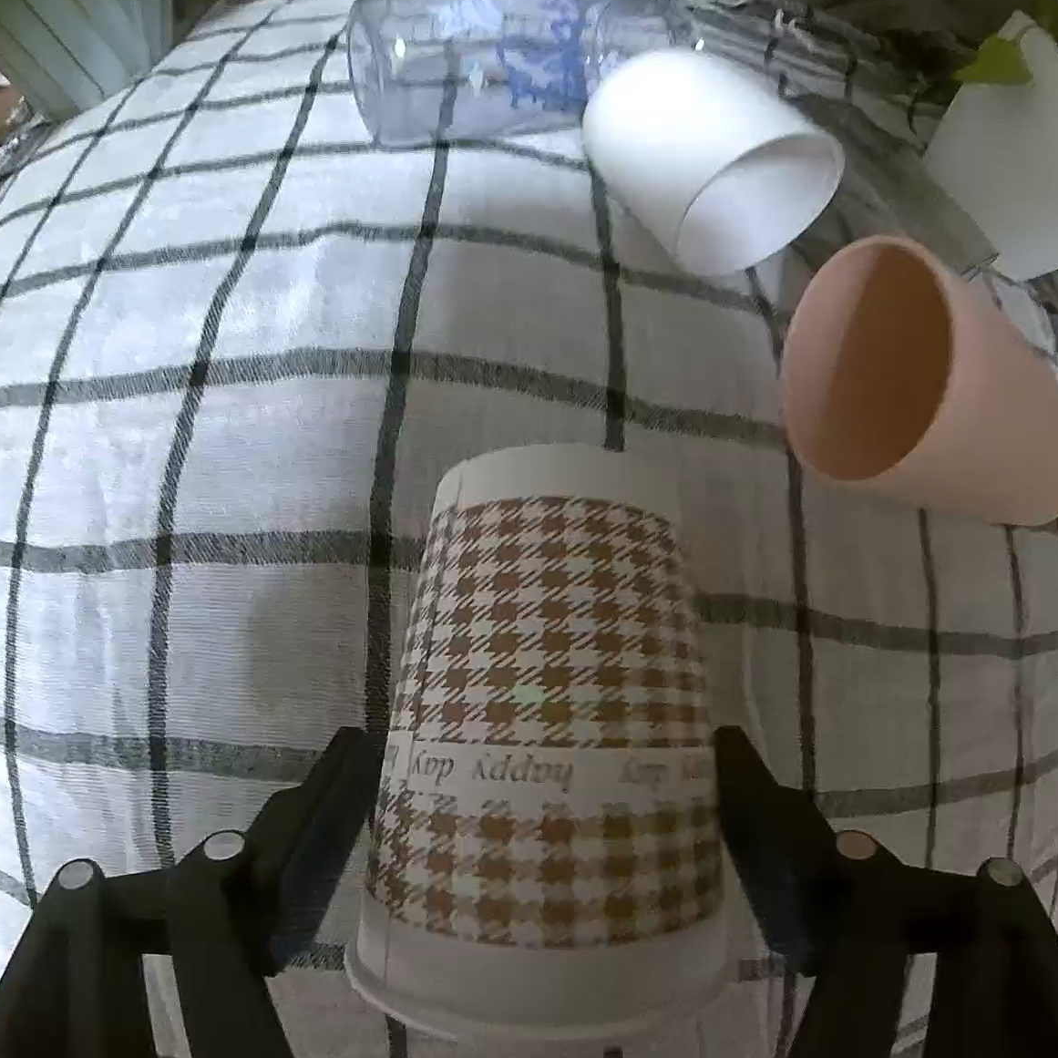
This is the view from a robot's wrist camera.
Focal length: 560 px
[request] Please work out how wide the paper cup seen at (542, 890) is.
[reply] about 5.1 centimetres
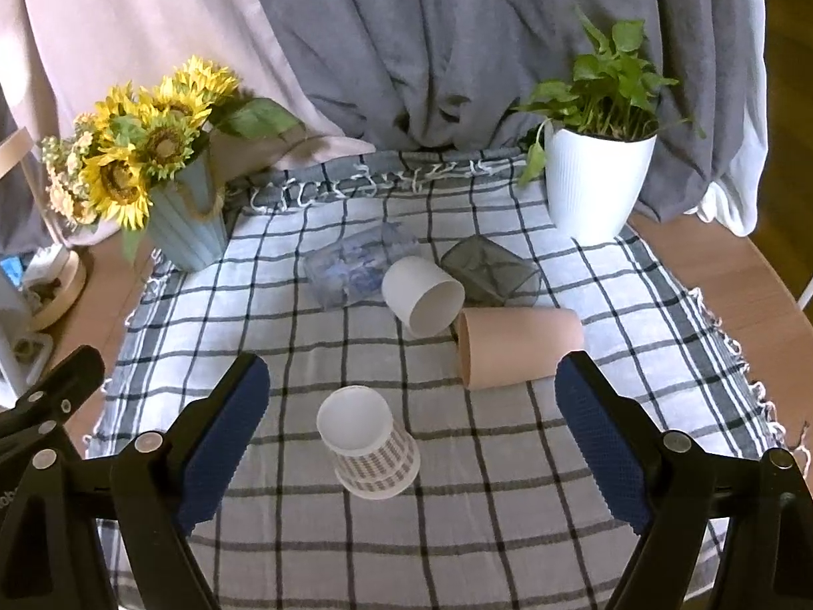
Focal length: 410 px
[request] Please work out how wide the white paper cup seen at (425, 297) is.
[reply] about 8.7 centimetres
